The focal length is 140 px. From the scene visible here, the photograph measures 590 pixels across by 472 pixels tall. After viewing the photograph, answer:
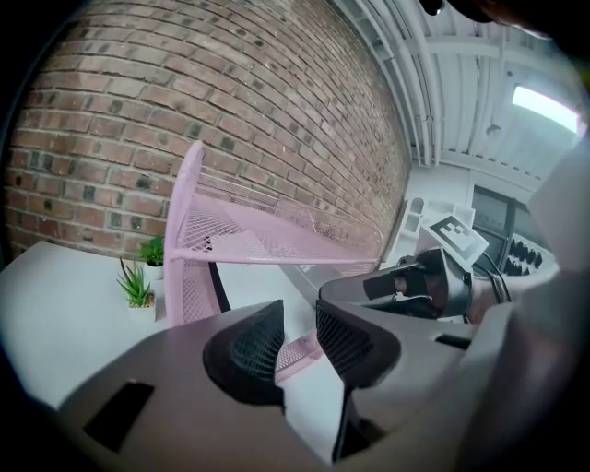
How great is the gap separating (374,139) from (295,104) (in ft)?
2.502

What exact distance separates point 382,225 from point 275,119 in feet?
5.280

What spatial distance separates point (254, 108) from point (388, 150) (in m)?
1.297

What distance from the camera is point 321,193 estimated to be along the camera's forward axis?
0.672m

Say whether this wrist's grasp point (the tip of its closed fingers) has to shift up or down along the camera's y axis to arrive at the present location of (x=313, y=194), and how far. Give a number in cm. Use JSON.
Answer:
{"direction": "up", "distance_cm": 24.0}

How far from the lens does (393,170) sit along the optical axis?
4.205 feet

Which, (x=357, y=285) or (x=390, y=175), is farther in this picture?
(x=390, y=175)

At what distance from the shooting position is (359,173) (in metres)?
0.842

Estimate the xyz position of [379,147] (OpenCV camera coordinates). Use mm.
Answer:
(673, -710, 926)

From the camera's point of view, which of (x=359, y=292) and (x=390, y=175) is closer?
(x=359, y=292)

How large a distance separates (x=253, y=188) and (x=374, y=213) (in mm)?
1192

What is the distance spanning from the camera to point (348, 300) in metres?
0.115

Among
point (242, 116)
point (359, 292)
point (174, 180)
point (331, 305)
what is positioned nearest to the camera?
point (331, 305)

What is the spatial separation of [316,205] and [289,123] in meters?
0.380

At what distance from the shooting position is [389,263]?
6.287 feet

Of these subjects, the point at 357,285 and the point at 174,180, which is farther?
the point at 174,180

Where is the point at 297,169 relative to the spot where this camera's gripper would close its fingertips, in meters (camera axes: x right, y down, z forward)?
(-0.005, -0.318, 0.426)

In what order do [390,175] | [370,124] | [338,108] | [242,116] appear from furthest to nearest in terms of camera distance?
[390,175], [370,124], [338,108], [242,116]

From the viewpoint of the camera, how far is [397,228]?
1915mm

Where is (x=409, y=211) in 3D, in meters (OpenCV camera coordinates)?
(1.704, -0.339, 1.745)

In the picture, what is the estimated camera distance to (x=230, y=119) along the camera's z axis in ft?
1.052

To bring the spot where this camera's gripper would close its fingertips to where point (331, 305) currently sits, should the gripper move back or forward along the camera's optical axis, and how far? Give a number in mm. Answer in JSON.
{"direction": "back", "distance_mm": 25}

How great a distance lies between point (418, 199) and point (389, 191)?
840 millimetres

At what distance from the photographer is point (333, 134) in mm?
589

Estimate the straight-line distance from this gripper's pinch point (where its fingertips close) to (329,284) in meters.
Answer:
0.035

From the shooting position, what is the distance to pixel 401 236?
184.7 cm

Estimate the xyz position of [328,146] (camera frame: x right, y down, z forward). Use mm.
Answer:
(154, -424, 596)
